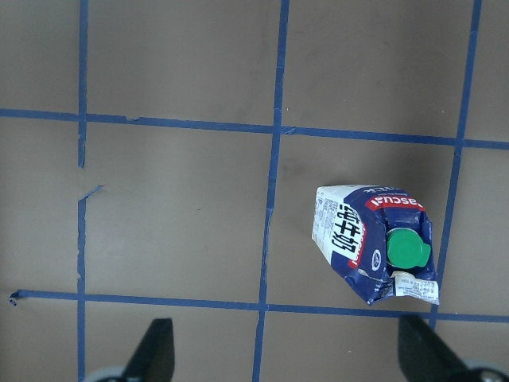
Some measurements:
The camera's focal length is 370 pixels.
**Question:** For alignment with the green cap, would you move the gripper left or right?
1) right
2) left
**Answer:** 1

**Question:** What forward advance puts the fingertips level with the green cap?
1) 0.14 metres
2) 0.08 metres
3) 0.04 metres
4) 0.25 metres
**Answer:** 1

